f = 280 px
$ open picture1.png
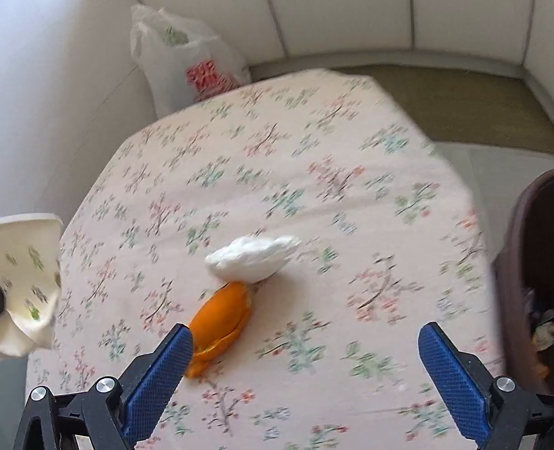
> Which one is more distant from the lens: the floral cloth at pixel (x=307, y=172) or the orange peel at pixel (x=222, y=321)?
floral cloth
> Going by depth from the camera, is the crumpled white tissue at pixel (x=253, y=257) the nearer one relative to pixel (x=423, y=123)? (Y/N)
Y
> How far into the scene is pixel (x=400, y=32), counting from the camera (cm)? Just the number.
63.0
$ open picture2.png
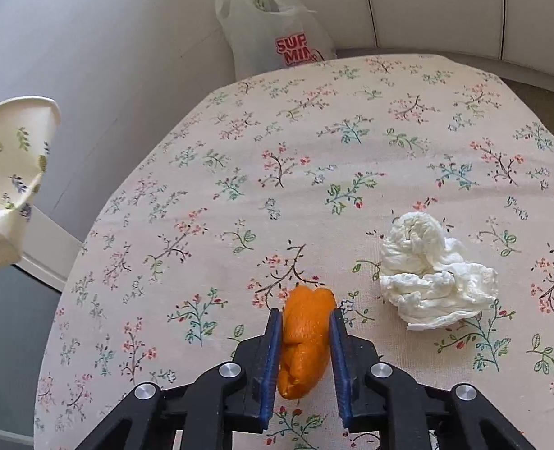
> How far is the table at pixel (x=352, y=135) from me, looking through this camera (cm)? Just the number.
25.1
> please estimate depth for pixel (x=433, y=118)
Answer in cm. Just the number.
23.2
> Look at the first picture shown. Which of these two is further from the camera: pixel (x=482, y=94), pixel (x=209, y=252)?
pixel (x=482, y=94)
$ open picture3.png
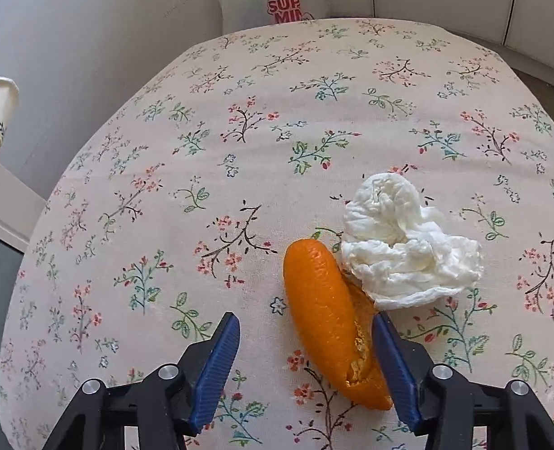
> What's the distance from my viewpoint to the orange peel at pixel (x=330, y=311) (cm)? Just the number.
11.3
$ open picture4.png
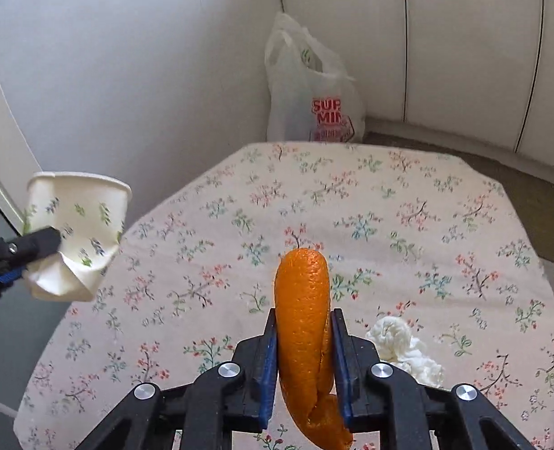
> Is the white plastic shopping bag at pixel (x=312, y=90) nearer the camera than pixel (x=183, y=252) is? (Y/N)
N
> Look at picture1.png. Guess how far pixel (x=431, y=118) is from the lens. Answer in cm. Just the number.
60.0
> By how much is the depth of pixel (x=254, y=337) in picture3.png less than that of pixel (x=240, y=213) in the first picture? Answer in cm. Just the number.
12.7
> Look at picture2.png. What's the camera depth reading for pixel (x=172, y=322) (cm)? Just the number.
20.8
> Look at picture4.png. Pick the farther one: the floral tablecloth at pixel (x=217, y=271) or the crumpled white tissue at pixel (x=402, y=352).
floral tablecloth
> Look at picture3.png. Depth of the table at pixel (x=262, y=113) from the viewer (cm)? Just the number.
22.9
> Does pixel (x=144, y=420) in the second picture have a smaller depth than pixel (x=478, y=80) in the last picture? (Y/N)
Y
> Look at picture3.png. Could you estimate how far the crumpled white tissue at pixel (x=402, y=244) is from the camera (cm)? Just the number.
11.9
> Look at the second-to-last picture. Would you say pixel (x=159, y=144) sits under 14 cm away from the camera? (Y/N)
N
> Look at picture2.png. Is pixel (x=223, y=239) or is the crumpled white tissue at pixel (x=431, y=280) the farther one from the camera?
pixel (x=223, y=239)
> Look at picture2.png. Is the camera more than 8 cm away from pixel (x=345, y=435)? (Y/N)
Y
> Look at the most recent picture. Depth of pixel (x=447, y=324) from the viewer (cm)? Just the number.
21.1
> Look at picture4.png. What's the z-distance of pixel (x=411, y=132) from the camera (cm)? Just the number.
84.2
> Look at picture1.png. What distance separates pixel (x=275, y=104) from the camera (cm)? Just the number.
35.4
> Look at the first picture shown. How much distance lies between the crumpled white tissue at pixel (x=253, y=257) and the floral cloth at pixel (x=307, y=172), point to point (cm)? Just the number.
11.5
